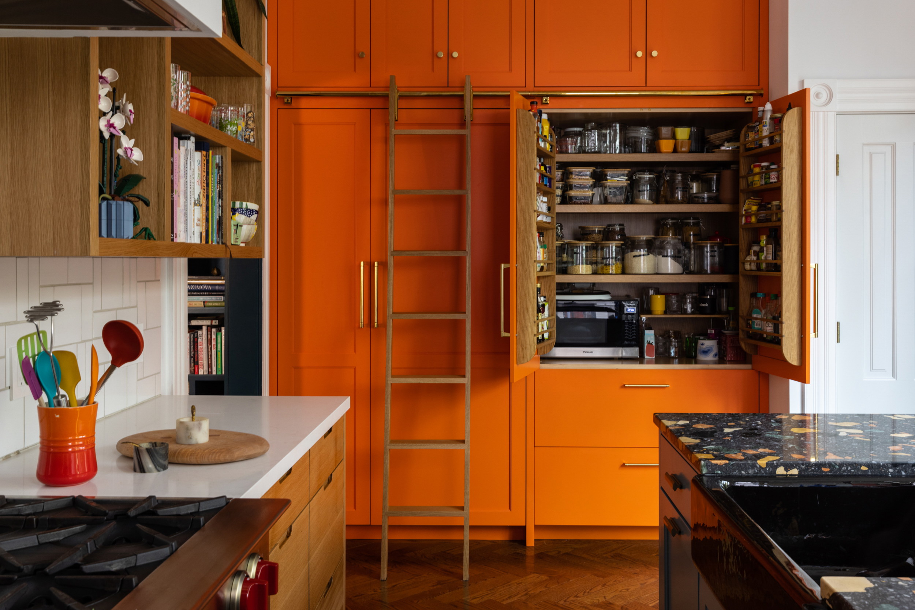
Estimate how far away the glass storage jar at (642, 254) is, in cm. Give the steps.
Edge pixels: (639, 235), (639, 274)
True span ≈ 19.1 cm
Apparent span = 274 - 235 = 39 px
Focal length ≈ 660 px
Depth = focal length · true span / apparent span = 660 · 19.1 / 39 = 323.2 cm
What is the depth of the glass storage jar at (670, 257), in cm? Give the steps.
Edge pixels: (667, 236), (667, 274)
True span ≈ 18.9 cm
Apparent span = 274 - 236 = 38 px
Depth = focal length · true span / apparent span = 660 · 18.9 / 38 = 328.3 cm
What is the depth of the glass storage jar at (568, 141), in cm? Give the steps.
Edge pixels: (570, 127), (570, 153)
True span ≈ 12.8 cm
Apparent span = 153 - 127 = 26 px
Depth = focal length · true span / apparent span = 660 · 12.8 / 26 = 324.9 cm
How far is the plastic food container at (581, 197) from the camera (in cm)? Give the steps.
Edge pixels: (565, 194), (593, 194)
True span ≈ 13.9 cm
Apparent span = 593 - 565 = 28 px
Depth = focal length · true span / apparent span = 660 · 13.9 / 28 = 327.6 cm
